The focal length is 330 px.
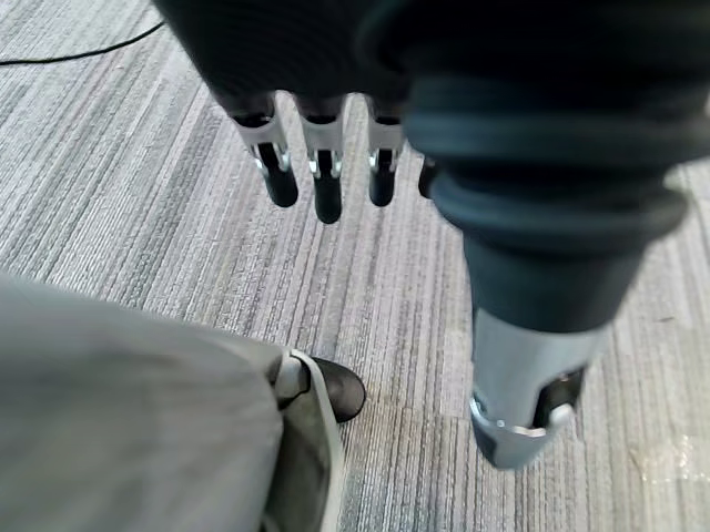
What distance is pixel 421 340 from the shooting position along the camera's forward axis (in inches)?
17.19

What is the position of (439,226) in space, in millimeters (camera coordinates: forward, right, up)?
(507, 109, 75)

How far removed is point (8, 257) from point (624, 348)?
2.646 ft

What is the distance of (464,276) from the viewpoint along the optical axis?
48.4cm

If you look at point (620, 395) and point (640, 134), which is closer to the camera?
point (640, 134)

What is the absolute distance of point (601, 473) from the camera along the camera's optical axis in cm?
42.6

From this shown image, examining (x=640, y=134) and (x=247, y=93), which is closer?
(x=640, y=134)

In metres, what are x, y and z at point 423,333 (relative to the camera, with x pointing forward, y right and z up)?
(0.441, 0.073, -0.074)

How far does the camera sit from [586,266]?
0.167 ft

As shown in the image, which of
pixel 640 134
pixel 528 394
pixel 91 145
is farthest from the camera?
pixel 91 145

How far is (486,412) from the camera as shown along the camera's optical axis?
0.075 meters

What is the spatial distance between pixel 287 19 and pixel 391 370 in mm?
396

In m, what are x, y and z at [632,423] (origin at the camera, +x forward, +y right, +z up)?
(0.458, 0.357, -0.199)

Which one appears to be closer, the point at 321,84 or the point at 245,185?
the point at 321,84

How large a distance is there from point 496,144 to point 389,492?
16.31 inches

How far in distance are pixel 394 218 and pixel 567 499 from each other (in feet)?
1.357

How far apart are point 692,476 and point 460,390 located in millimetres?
341

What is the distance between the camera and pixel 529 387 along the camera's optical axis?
0.066 metres

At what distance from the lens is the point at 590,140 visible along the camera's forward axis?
0.044 meters

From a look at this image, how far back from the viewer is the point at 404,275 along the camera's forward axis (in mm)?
465

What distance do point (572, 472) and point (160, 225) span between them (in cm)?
60.0

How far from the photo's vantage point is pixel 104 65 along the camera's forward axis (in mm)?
497

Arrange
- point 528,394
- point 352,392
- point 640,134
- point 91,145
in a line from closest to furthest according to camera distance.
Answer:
point 640,134
point 528,394
point 352,392
point 91,145
